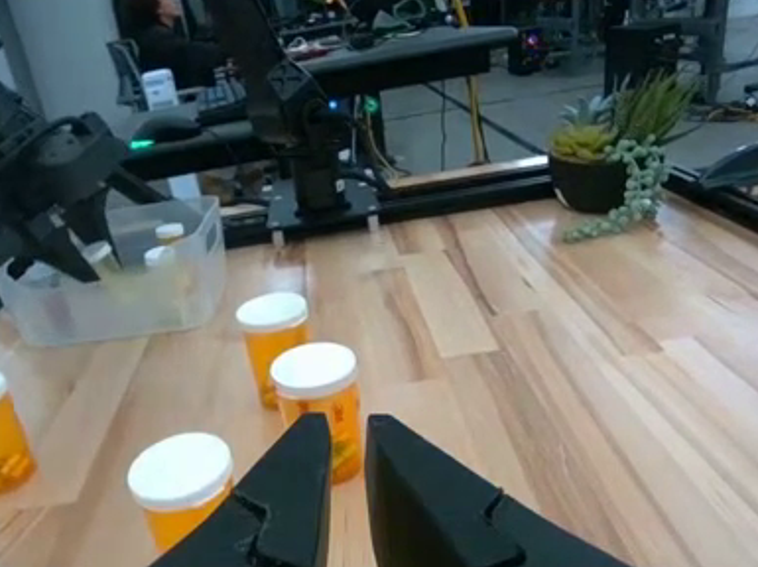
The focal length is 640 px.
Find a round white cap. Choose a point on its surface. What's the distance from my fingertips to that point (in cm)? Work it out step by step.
Where the fingertips would meet: at (356, 436), depth ≈ 10.9 cm
Round white cap: at (268, 314), depth ≈ 40.6 cm
Forward = object depth − fingertip depth = 40.6 − 10.9 = 29.7 cm
Right of the fingertips ≈ -2.7 cm
Down from the fingertips ≈ -2.8 cm
Total distance = √(forward² + right² + down²) = √(29.7² + (-2.7)² + (-2.8)²) = 30.0 cm
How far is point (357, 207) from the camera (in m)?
0.737
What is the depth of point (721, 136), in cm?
339.3
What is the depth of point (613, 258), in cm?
55.3
